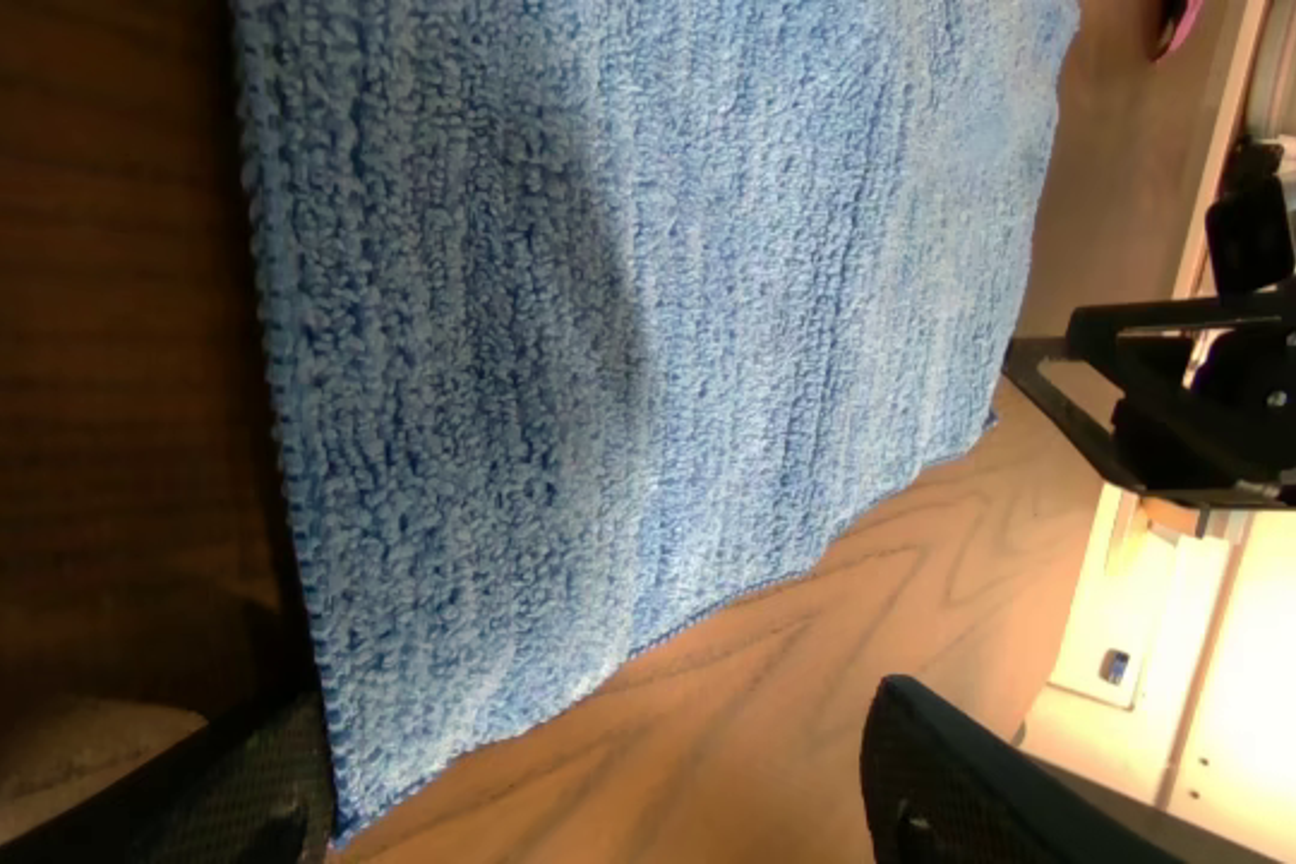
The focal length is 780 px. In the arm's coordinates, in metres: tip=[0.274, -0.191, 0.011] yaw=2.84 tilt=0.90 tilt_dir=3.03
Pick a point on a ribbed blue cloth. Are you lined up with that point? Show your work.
Ribbed blue cloth: pixel (646, 219)
Going straight down, the gripper lands at: (497, 661)
Gap right in the picture ≈ 0.029 m
Gap up in the picture ≈ 0.057 m
Picture right, in the arm's axes = (cos(yaw), sin(yaw)) = (cos(2.84), sin(2.84)) = (-0.955, 0.297)
Picture up, in the arm's axes = (-sin(yaw), cos(yaw)) = (-0.297, -0.955)
Move = gap right · picture right + gap up · picture up = 0.029 · (-0.955, 0.297) + 0.057 · (-0.297, -0.955) = (-0.045, -0.046) m
Goal = tip + move = (0.274, -0.191) + (-0.045, -0.046) = (0.229, -0.237) m
Distance to move = √((-0.045)² + (-0.046)²) = 0.064 m
Lined up (within 0.02 m)? 0.064 ≥ 0.02, so no
